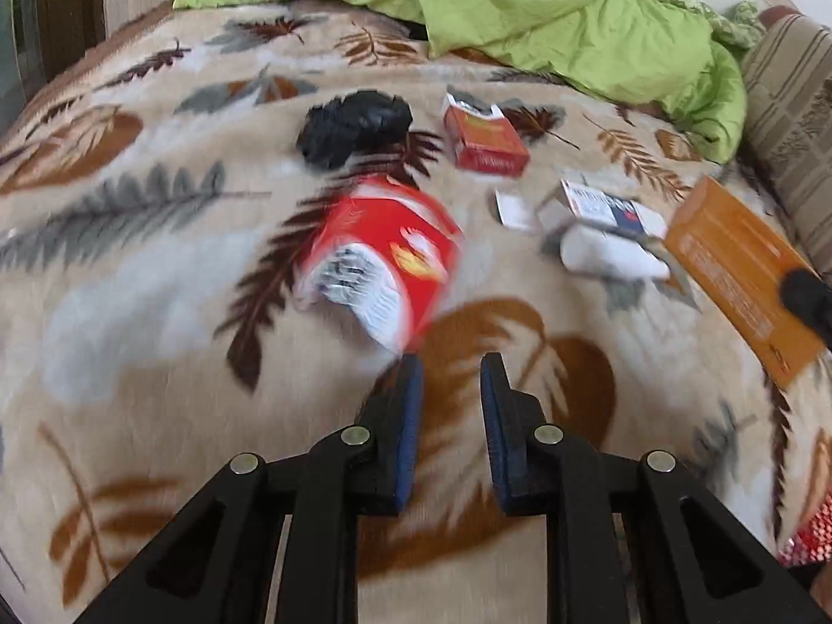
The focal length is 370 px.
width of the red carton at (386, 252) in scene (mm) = 66
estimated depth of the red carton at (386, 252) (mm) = 162
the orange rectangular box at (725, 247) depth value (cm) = 14
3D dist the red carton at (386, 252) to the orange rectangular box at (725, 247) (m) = 0.16
